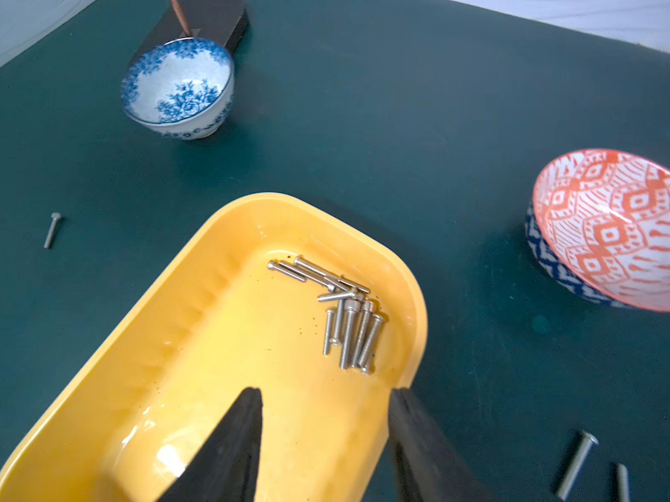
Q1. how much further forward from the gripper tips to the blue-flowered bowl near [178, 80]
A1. 31.3 centimeters

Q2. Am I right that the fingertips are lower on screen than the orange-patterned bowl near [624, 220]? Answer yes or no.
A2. yes

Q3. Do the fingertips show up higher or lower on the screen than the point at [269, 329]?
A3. lower

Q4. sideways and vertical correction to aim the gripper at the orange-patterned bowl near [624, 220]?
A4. 25.3 centimeters to the right, 0.1 centimeters up

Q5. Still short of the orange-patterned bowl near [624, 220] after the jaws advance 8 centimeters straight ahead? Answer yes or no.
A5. yes

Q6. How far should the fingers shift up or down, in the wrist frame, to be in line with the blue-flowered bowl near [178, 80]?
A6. 10.2 centimeters up

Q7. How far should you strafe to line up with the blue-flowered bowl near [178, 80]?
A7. 16.6 centimeters to the left

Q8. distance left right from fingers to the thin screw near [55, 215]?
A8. 27.9 centimeters to the left

